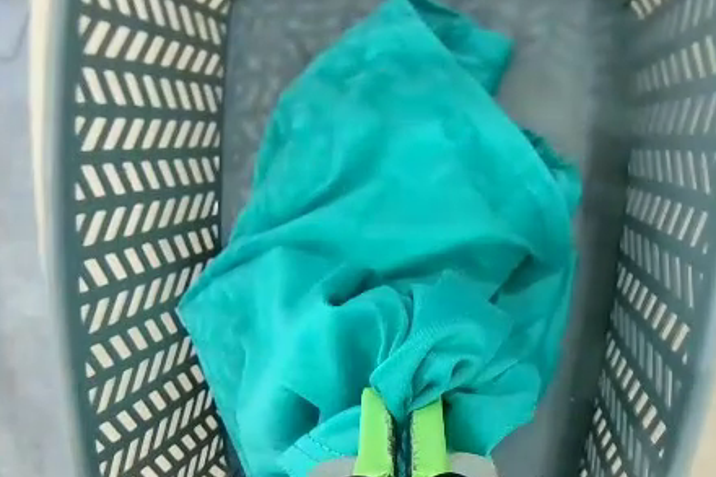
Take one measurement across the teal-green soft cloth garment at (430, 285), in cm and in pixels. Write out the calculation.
Actual size ≈ 14.5 cm
Opposite edges: (251, 198), (558, 348)
Size in the image = sqrt((558 - 251)^2 + (348 - 198)^2) = 342 px
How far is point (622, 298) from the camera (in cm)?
25.1
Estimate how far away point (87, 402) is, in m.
0.206
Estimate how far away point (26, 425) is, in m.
1.495
